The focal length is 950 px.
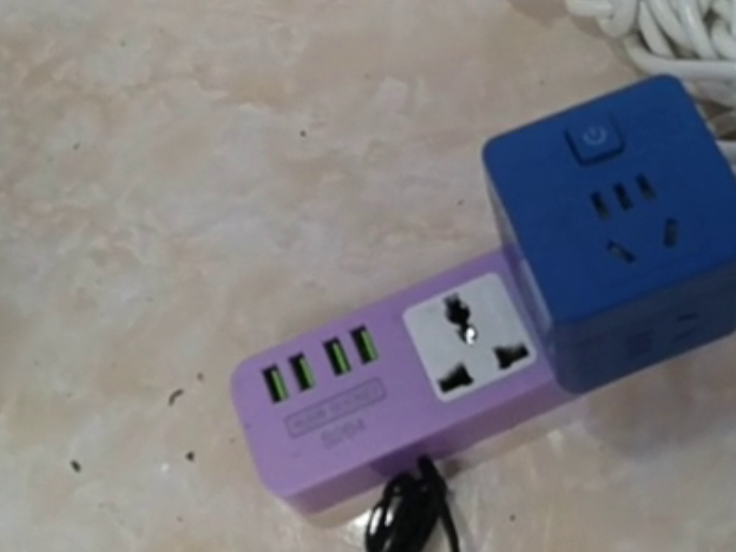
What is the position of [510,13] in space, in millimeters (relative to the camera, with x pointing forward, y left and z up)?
(380, -58, 108)

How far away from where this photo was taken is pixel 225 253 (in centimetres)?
36.0

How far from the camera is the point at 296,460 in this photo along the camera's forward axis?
290 millimetres

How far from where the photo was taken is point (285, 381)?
0.989ft

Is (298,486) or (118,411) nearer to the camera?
(298,486)

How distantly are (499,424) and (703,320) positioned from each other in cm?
7.8

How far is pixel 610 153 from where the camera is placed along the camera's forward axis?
0.795 feet

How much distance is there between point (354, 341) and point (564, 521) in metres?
0.09

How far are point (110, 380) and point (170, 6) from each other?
176 mm

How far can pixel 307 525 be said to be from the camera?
0.31 metres

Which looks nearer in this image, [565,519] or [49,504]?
[565,519]

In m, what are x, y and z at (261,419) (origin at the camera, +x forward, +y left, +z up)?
(0.298, 0.034, -0.045)

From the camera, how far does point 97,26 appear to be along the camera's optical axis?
0.42 m

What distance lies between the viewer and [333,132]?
37.3 cm

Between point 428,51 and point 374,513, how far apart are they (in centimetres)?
18.8

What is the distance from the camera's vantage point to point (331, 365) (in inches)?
11.86

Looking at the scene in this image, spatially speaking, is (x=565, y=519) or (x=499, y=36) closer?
(x=565, y=519)
